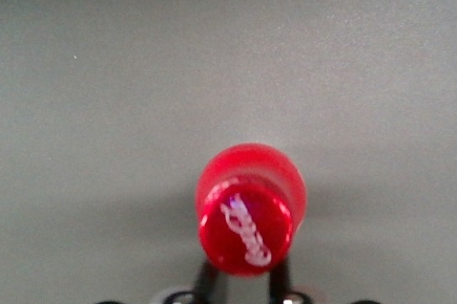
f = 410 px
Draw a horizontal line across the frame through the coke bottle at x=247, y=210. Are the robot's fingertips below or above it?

below

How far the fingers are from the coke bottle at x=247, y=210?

0.027 metres

